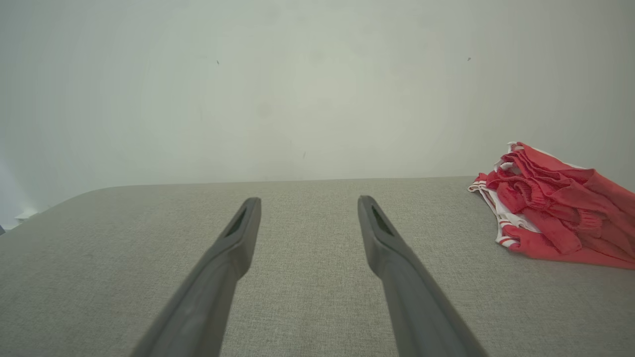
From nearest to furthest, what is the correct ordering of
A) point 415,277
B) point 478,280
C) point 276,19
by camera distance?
point 415,277 → point 478,280 → point 276,19

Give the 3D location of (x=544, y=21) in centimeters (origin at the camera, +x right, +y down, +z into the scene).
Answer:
(45.6, -35.2, 45.9)

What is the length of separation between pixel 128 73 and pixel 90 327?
667 millimetres

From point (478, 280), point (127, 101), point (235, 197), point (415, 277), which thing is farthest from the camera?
point (127, 101)

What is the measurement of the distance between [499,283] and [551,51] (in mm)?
554

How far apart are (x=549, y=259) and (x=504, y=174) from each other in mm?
128

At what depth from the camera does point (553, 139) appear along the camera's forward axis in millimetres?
555

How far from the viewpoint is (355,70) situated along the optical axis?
21.75 inches

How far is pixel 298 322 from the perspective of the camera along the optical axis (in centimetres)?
21.5

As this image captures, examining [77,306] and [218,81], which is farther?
[218,81]

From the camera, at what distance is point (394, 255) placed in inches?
3.21

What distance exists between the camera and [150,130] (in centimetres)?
68.9

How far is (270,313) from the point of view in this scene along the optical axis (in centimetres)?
22.4

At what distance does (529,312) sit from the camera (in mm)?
204

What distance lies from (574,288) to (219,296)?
0.316 m

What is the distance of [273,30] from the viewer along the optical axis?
53.9 cm

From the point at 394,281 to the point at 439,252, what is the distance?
229mm

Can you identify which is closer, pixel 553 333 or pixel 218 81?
pixel 553 333

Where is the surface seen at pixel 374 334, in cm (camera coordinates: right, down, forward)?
(4.7, 11.5, 20.0)

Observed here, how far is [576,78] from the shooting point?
1.615 ft

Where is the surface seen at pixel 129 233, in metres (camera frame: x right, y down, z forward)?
(-0.279, 0.055, 0.354)

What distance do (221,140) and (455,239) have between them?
0.614 meters

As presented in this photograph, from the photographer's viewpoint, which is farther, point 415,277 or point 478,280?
point 478,280
